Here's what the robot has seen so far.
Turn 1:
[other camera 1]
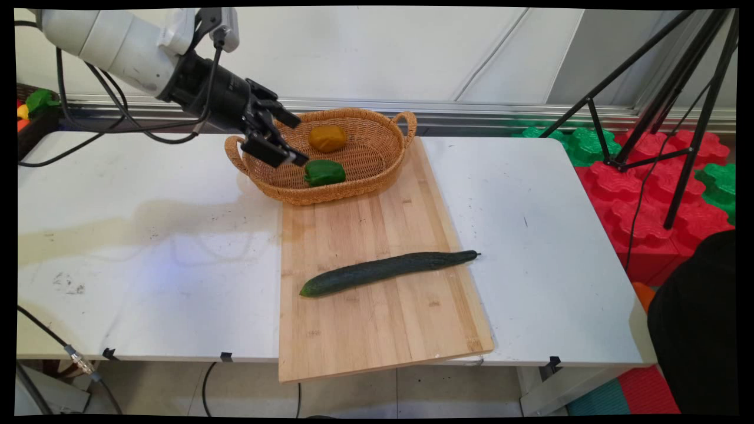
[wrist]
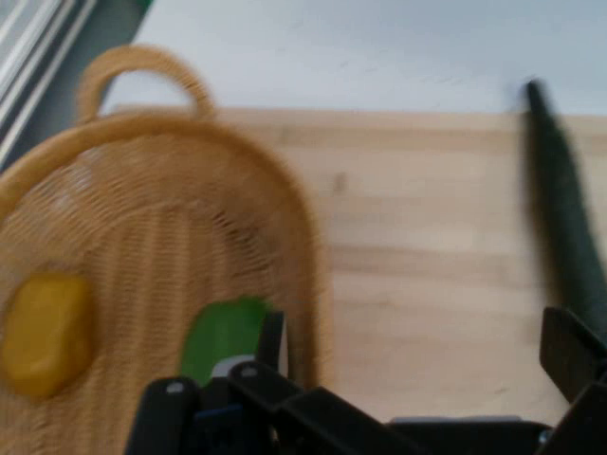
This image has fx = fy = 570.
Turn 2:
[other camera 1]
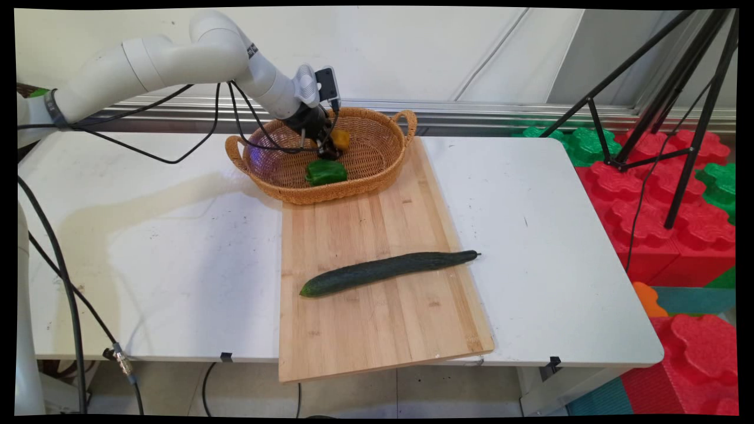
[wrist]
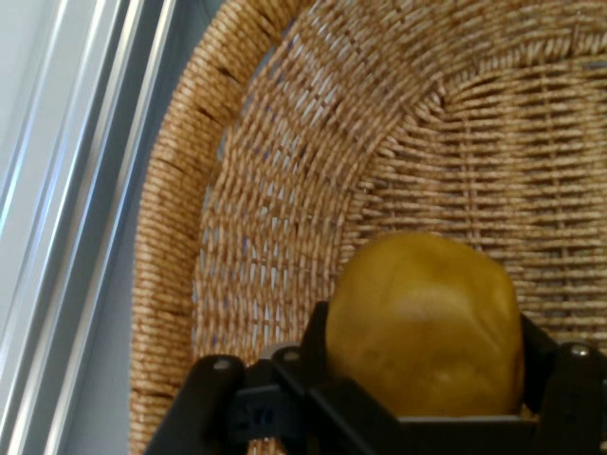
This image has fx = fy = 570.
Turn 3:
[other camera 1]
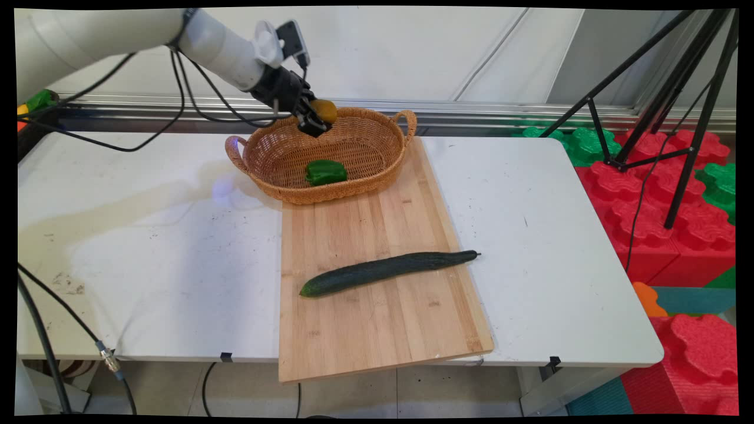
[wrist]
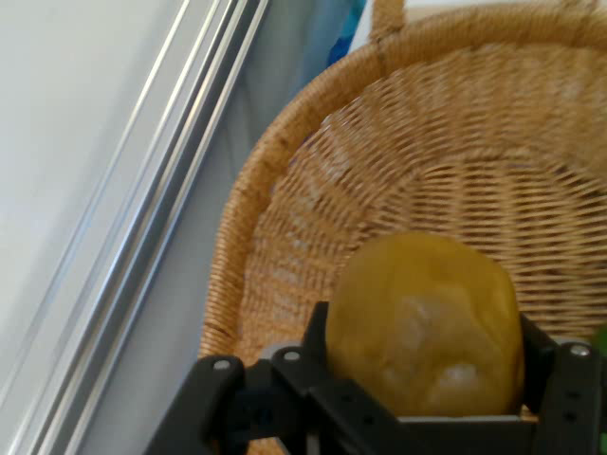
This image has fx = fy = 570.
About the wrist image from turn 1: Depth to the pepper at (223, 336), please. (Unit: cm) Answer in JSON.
{"result_cm": 37}
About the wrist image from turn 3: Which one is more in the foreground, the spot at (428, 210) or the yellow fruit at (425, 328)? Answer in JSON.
{"result": "yellow fruit at (425, 328)"}
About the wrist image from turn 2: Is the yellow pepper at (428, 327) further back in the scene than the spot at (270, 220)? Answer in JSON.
{"result": false}
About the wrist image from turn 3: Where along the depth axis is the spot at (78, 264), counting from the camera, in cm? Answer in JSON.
{"result_cm": 44}
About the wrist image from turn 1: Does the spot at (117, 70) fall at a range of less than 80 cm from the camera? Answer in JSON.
{"result": true}
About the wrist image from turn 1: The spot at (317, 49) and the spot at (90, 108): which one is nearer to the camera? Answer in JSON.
{"result": "spot at (90, 108)"}
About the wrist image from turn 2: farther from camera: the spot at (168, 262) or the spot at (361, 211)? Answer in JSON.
{"result": "spot at (361, 211)"}
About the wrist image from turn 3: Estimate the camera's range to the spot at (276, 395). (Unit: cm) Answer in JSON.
{"result_cm": 13}
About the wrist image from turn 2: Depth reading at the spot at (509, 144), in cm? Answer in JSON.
{"result_cm": 22}
